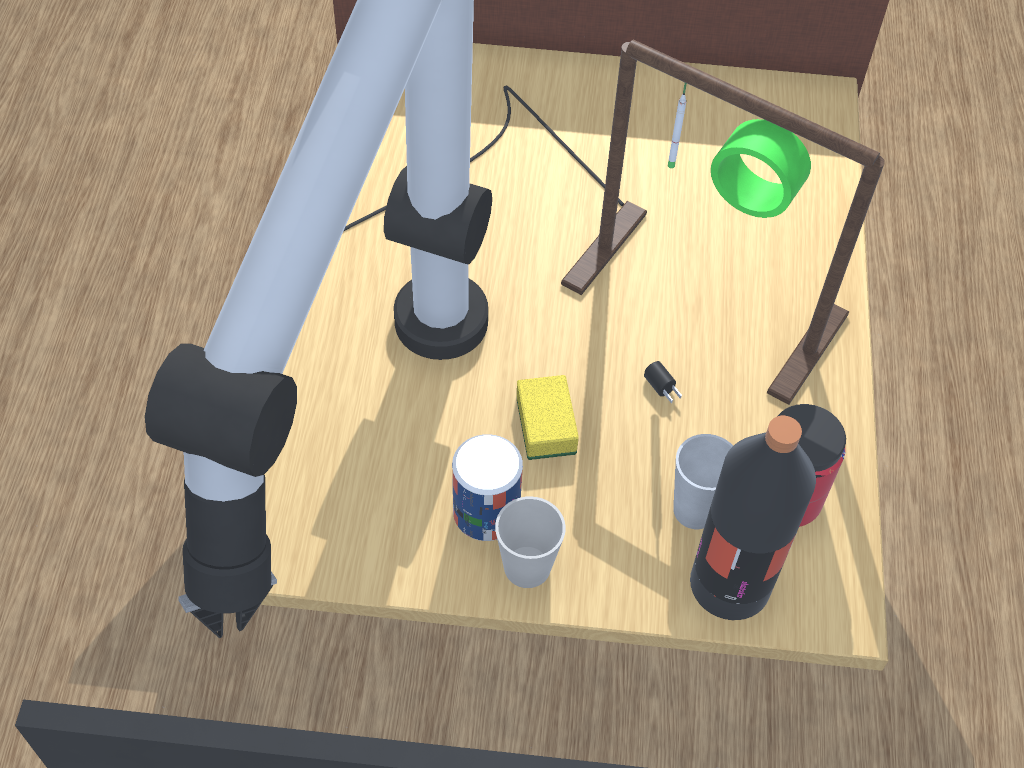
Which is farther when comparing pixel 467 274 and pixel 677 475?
pixel 467 274

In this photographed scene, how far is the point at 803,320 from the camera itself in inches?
66.90

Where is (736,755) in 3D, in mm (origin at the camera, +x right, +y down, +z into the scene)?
(354, 586, 2178)

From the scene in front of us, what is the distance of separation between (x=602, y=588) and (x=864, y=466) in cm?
34.5

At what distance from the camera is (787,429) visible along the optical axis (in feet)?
4.07

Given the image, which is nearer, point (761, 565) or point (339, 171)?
point (339, 171)

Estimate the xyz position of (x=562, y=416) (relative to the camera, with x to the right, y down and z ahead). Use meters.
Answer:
(0.057, 0.037, 1.568)

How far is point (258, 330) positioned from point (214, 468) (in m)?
0.12

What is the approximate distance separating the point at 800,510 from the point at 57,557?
4.879 feet

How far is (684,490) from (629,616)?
0.481 feet

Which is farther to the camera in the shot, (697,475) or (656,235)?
(656,235)

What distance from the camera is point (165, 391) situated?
3.628 feet

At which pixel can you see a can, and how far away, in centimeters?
(484, 483), 143.1 centimeters

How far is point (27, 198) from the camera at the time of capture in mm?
2787

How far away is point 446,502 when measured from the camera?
5.063 feet

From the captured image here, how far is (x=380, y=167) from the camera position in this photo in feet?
5.98

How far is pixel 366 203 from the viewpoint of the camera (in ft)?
5.86

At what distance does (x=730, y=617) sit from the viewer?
1.47m
